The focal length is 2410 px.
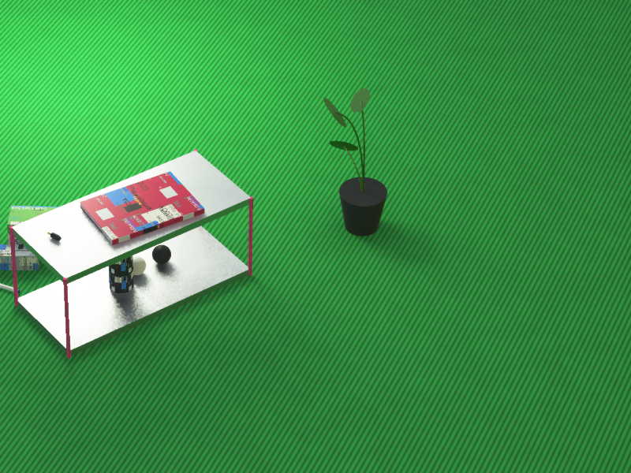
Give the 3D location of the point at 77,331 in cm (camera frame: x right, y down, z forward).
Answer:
(-50.8, 20.3, 514.8)

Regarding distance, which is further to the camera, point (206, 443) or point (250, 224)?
point (250, 224)

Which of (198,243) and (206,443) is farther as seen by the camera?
(198,243)

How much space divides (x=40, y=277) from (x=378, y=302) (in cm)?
74.6

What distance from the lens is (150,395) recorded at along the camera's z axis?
502.2 centimetres

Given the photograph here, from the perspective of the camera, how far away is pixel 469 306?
527.6 cm

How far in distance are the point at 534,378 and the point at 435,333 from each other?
0.246 m

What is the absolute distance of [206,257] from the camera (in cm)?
535.6

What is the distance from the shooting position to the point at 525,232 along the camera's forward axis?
5.484 meters

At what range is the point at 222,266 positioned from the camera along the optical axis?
210.00 inches

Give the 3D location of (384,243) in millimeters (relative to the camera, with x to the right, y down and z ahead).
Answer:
(156, 15, 5441)

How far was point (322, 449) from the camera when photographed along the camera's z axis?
490.9 cm

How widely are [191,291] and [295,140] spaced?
0.628 meters

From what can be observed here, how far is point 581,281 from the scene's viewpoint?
5355 millimetres

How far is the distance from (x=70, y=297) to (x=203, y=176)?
1.286 ft

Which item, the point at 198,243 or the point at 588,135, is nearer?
the point at 198,243

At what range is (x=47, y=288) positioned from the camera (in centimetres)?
525.6
